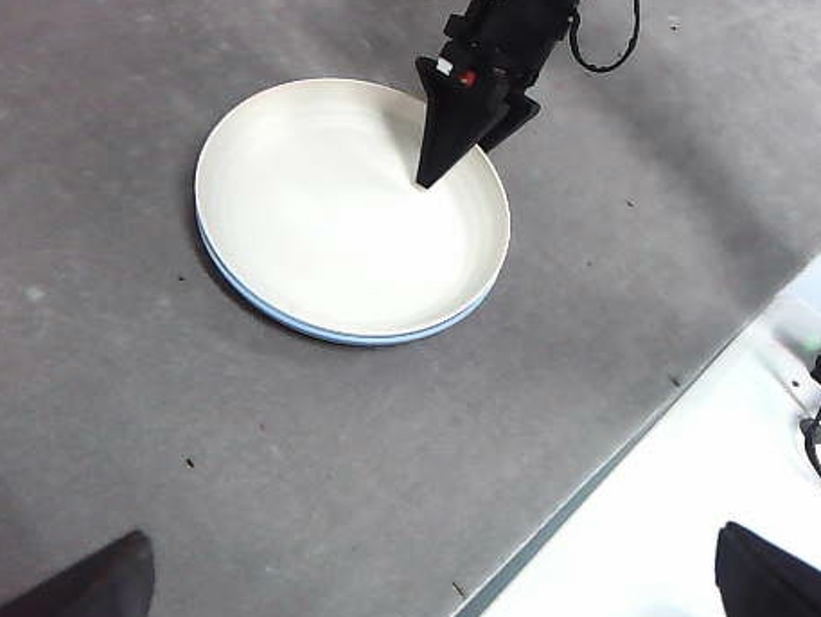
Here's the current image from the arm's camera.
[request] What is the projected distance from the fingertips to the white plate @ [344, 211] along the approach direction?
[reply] Estimated 0.441 m.
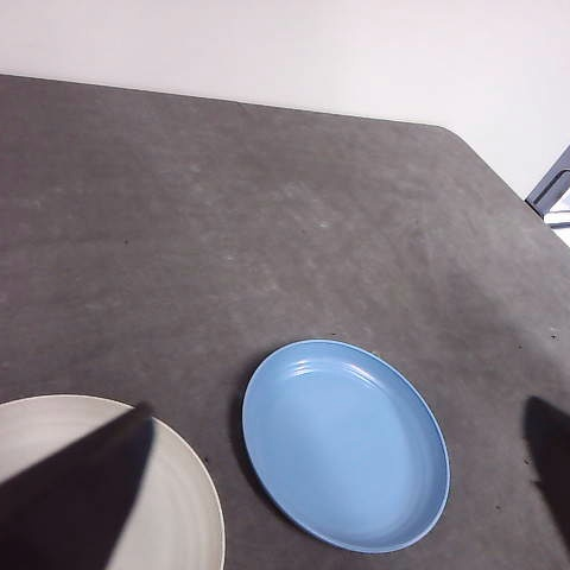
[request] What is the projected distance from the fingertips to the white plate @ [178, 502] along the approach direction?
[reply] Estimated 0.202 m.
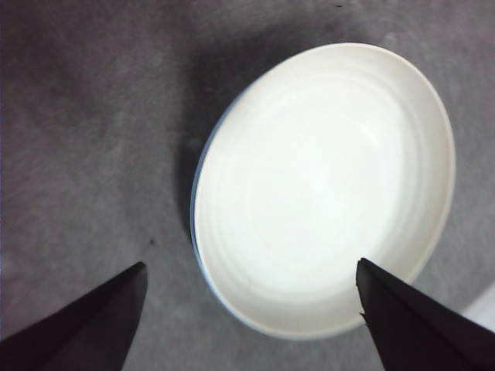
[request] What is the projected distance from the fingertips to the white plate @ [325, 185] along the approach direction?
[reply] Estimated 0.139 m.
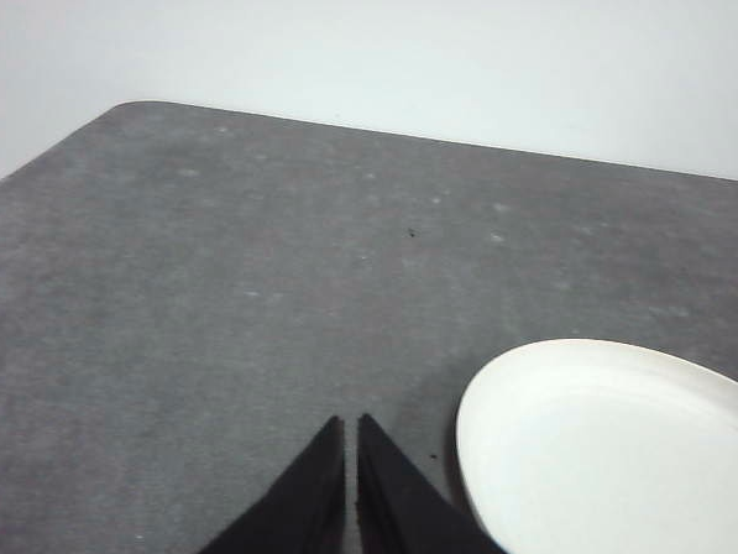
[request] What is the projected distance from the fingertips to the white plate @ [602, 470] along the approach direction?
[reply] Estimated 0.130 m.
